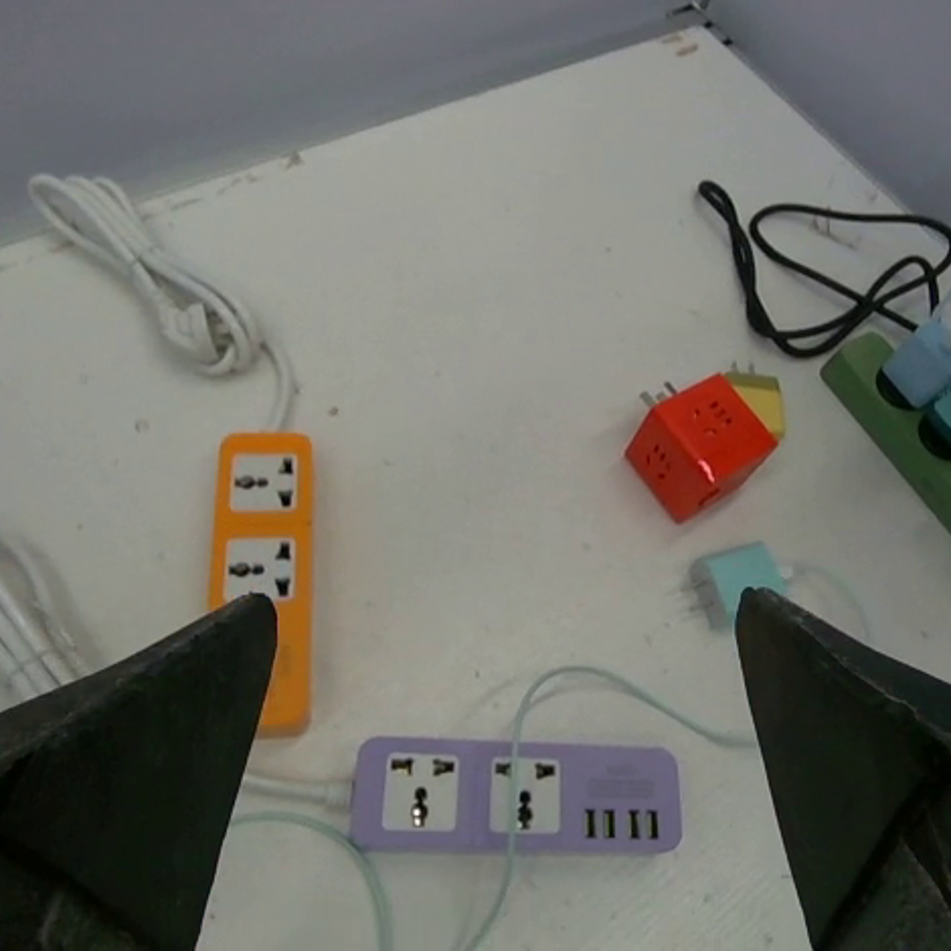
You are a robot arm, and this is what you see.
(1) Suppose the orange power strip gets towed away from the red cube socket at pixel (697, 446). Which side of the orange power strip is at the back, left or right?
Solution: Right
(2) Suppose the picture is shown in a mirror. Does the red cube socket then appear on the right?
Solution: No
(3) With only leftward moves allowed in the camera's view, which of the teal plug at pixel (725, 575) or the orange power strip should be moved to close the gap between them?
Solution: The teal plug
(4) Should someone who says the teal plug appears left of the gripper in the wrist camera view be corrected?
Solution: Yes
